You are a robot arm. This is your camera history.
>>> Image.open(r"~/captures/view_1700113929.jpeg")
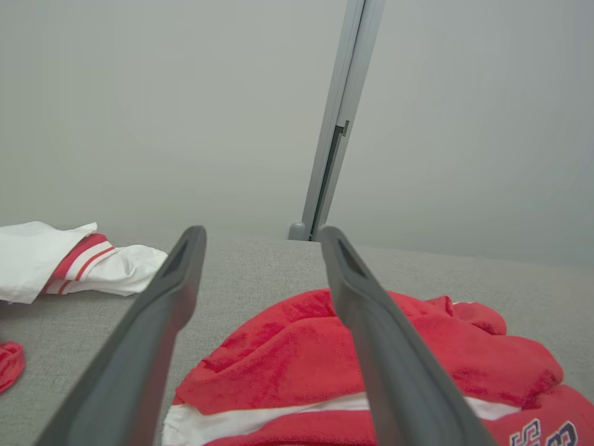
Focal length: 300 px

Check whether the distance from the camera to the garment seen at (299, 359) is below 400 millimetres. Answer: Yes.
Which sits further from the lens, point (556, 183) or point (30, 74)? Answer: Point (556, 183).
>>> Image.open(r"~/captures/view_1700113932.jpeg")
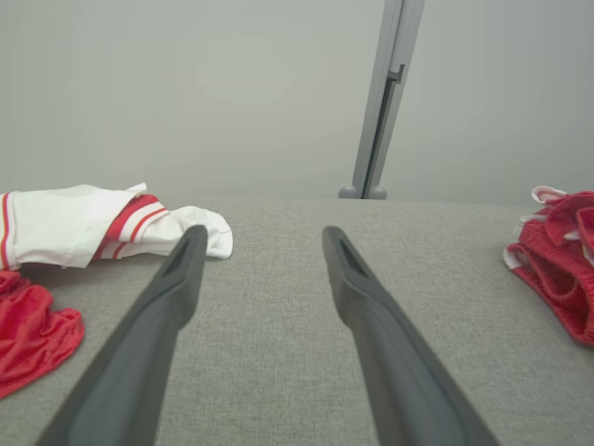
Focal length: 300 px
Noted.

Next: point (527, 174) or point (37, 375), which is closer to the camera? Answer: Point (37, 375).
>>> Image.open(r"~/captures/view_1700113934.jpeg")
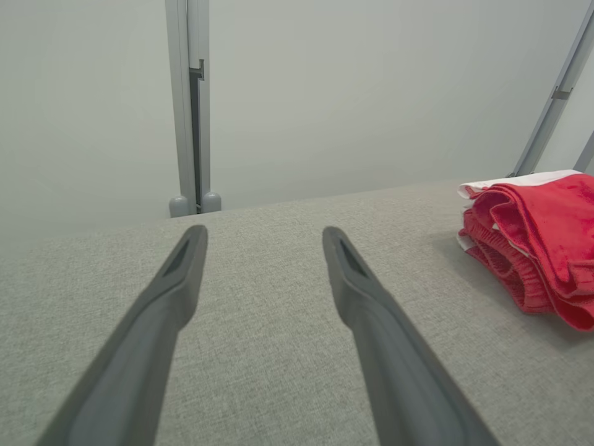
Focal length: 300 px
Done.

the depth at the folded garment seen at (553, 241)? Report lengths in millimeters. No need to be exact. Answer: 242 millimetres.
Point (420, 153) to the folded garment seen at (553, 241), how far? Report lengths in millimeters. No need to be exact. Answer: 655 millimetres.
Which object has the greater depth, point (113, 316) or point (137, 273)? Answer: Point (137, 273).
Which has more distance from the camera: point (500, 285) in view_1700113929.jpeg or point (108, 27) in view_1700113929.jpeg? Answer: Point (108, 27) in view_1700113929.jpeg.
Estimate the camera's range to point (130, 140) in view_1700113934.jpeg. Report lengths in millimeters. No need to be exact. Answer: 521 millimetres.
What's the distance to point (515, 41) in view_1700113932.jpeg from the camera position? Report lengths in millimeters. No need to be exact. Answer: 571 millimetres.
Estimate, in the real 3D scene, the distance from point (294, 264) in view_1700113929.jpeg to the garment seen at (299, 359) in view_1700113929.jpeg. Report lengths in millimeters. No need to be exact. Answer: 206 millimetres.
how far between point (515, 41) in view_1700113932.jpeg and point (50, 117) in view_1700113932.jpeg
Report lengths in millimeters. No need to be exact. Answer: 956 millimetres.
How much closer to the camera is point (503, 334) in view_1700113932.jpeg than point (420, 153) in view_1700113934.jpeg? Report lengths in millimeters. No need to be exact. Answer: 621 millimetres.
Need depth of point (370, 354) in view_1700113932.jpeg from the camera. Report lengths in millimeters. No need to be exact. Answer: 71 millimetres.
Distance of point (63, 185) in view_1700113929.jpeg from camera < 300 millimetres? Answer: No.
